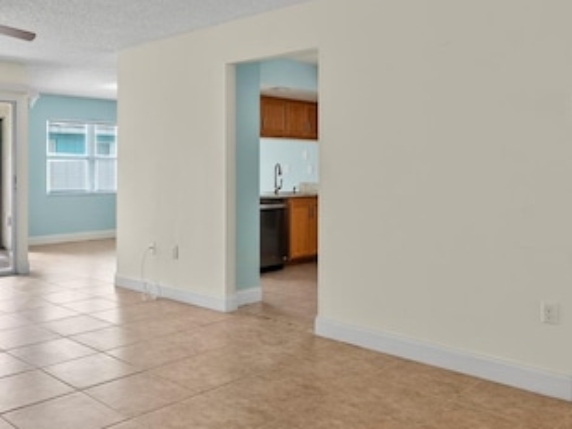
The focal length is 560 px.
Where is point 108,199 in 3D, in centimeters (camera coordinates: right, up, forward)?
(-331, 27, 1008)

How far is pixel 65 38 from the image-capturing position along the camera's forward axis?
5208 mm

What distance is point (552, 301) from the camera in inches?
142

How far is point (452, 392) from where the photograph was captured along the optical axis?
11.8 ft

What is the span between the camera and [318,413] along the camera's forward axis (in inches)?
125

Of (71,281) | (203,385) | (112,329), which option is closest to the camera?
(203,385)

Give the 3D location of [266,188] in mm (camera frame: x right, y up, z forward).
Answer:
(-322, 392, 8308)

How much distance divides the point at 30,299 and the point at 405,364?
11.6 ft

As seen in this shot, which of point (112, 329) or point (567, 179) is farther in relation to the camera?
point (112, 329)

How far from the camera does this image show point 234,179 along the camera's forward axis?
5.19 m

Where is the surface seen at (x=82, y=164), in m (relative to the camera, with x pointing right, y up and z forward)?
(-3.70, 0.90, 9.70)

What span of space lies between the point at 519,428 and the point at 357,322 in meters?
1.41

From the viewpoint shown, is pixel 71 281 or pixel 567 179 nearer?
pixel 567 179

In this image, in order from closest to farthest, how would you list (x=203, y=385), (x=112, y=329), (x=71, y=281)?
(x=203, y=385), (x=112, y=329), (x=71, y=281)

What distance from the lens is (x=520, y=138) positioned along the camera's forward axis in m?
3.65

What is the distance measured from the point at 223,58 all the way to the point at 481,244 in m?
2.67

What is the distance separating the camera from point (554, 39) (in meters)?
3.50

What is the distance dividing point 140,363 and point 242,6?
2859 millimetres

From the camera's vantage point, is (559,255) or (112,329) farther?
(112,329)

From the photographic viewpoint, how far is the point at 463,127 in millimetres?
3843

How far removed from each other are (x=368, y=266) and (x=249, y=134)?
1790mm

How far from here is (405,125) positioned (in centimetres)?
407

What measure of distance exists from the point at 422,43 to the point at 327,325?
2.17m
